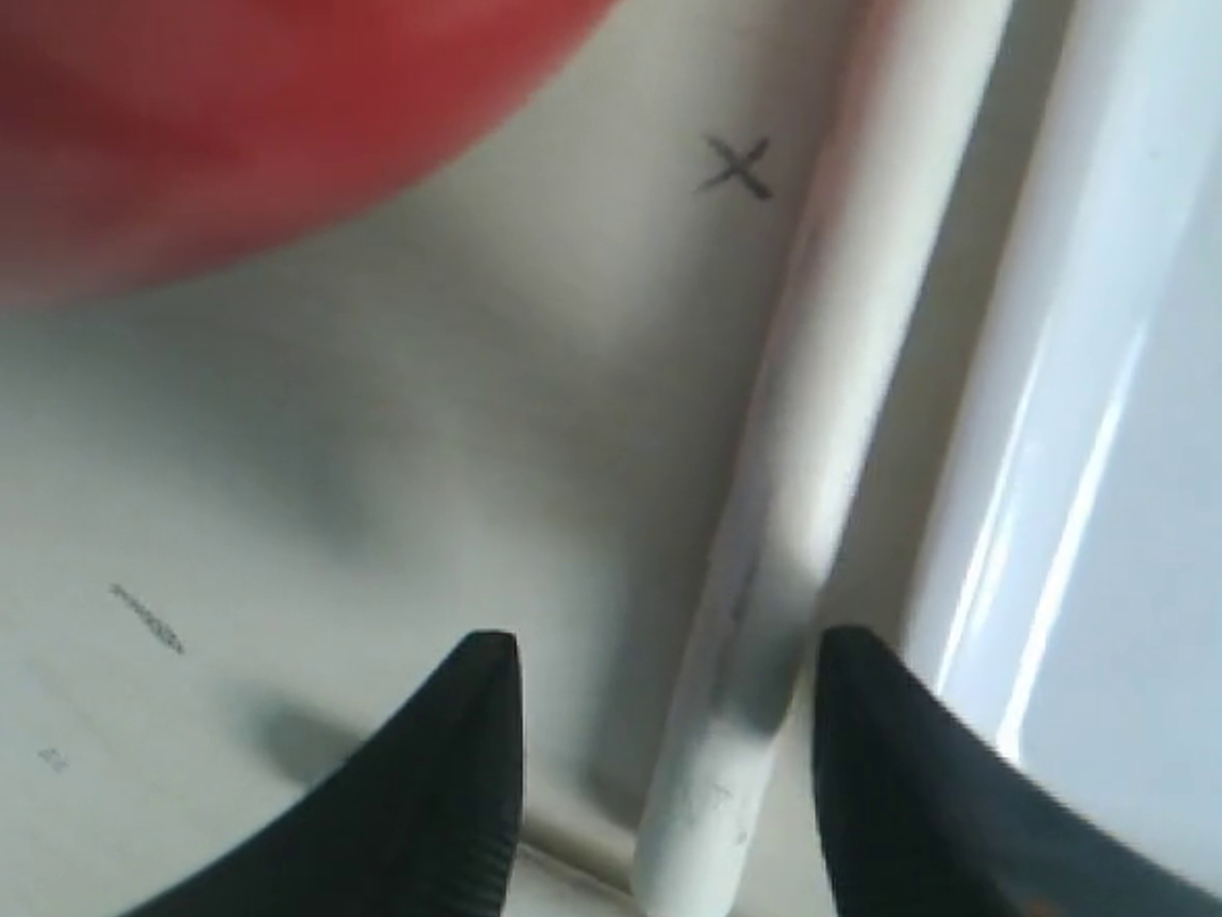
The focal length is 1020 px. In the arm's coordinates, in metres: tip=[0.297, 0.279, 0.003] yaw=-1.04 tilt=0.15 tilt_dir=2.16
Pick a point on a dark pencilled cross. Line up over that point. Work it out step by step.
Dark pencilled cross: pixel (735, 167)
Going straight down, the gripper lands at: (690, 629)
Error right in the picture ≈ 0.003 m
Error up in the picture ≈ 0.060 m
Picture right, in the arm's axes = (cos(yaw), sin(yaw)) = (cos(-1.04), sin(-1.04)) = (0.506, -0.862)
Picture up, in the arm's axes = (-sin(yaw), cos(yaw)) = (0.862, 0.506)
Move = error right * picture right + error up * picture up = 0.003 * (0.506, -0.862) + 0.060 * (0.862, 0.506) = (0.053, 0.028) m
Target = tip + move = (0.297, 0.279) + (0.053, 0.028) = (0.350, 0.307) m
Distance to move = sqrt(0.053^2 + 0.028^2) = 0.060 m
Lined up to begin with (within 0.02 m)? 0.060 >= 0.02, so no
